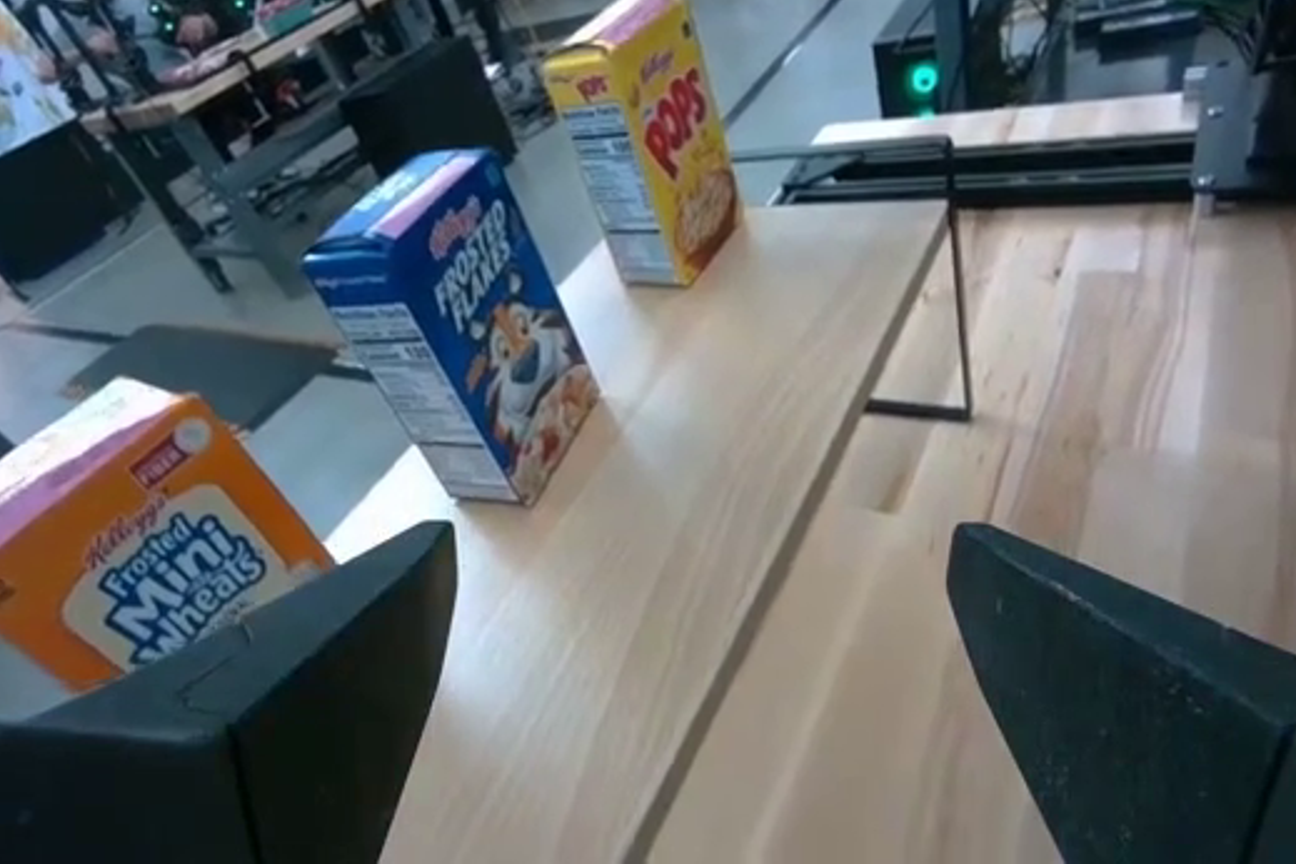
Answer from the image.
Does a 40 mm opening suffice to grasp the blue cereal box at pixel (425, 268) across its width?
no
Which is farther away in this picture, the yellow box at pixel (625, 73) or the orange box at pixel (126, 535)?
That's the yellow box.
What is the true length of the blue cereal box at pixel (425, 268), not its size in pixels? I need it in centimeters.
I make the blue cereal box at pixel (425, 268) about 12.6 cm.
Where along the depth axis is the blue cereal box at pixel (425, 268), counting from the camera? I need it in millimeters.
The depth is 267 mm.
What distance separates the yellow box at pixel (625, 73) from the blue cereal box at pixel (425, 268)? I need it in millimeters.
It comes to 149 mm.
